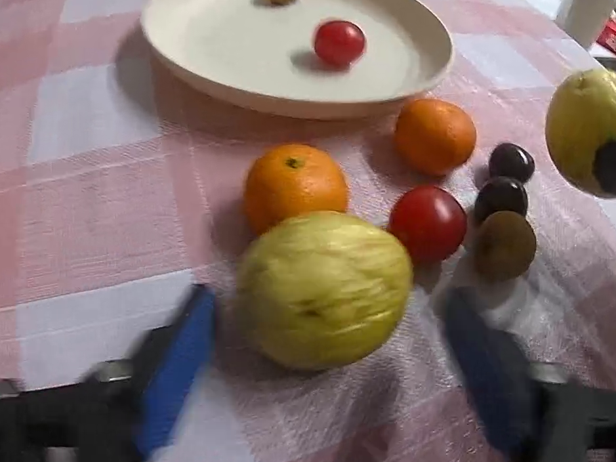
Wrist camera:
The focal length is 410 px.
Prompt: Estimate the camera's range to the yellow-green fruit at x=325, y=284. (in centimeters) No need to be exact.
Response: About 10 centimetres from the camera.

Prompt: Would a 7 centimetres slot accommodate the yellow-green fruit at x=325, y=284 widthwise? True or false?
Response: true

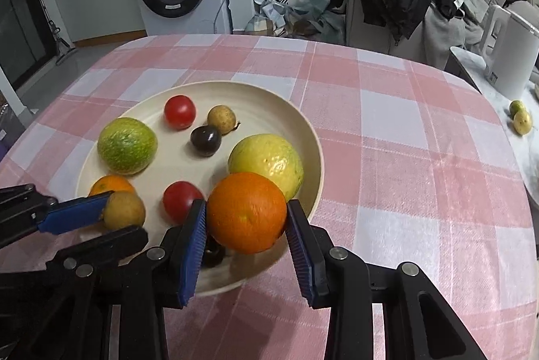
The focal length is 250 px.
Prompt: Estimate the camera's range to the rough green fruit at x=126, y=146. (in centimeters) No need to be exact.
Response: About 17 centimetres from the camera.

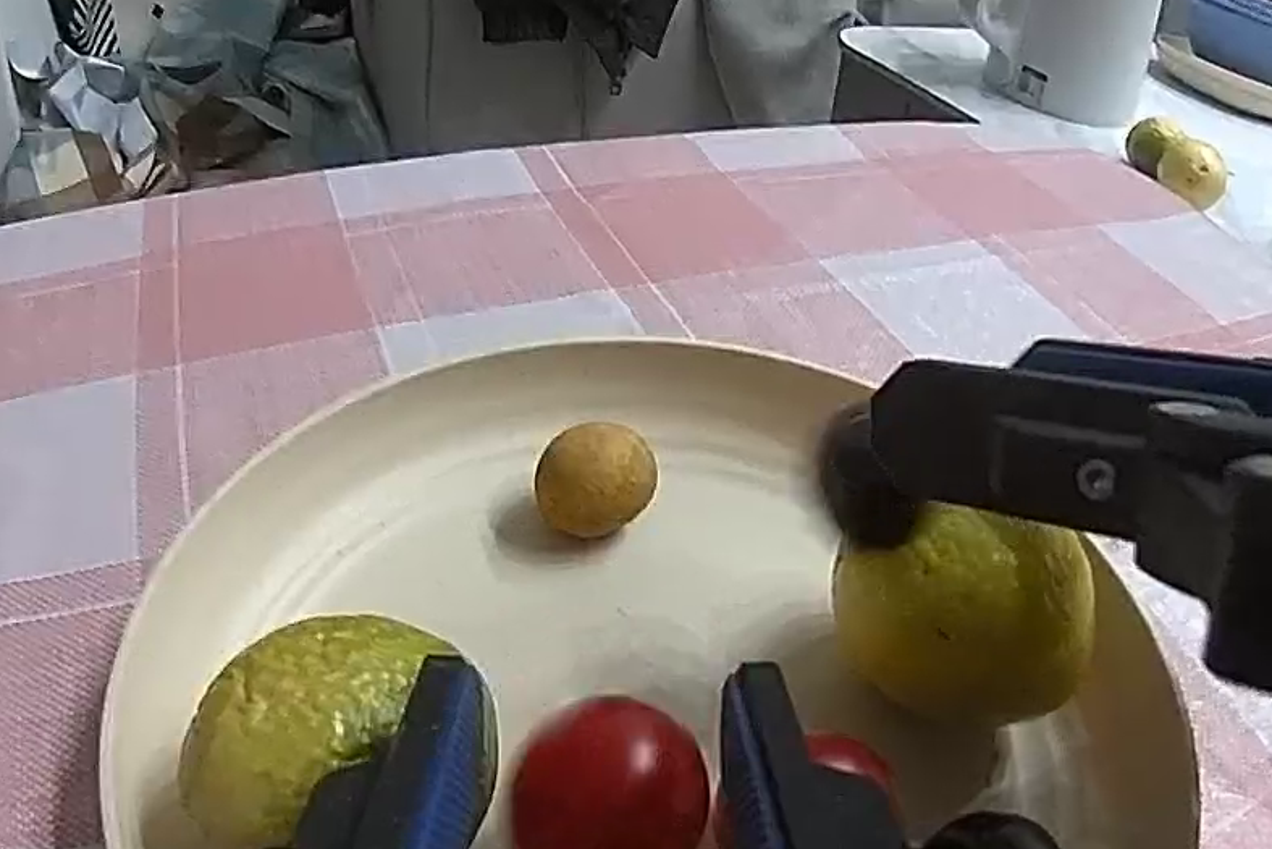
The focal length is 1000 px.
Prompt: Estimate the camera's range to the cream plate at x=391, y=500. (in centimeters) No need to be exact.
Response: About 22 centimetres from the camera.

